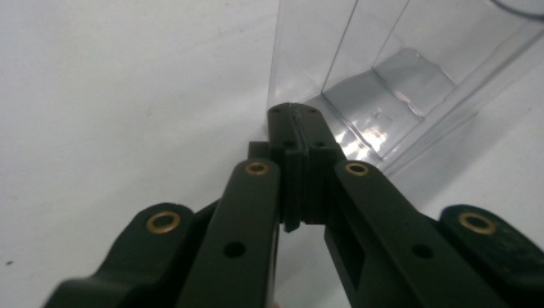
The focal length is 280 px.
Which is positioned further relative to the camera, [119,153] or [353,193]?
[119,153]

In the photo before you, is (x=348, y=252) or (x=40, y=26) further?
(x=40, y=26)

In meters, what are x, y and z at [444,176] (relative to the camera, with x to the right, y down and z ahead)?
(0.090, 0.012, 0.145)

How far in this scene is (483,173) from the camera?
0.147 m

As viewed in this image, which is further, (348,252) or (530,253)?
(348,252)

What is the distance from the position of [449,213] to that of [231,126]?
0.348 feet

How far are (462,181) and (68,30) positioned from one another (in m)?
0.238

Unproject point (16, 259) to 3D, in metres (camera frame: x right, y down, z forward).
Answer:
(-0.098, 0.041, 0.106)

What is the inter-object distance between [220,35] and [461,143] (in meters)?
0.157

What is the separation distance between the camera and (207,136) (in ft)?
0.462

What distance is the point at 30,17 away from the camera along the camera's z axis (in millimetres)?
165

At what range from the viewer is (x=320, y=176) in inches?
3.40

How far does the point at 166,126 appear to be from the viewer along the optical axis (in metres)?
0.141

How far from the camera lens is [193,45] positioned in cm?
16.9

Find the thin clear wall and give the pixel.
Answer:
(302, 58)

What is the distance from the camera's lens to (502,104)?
17.3cm

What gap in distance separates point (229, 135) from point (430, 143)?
112 mm

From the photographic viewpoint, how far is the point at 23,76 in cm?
14.5
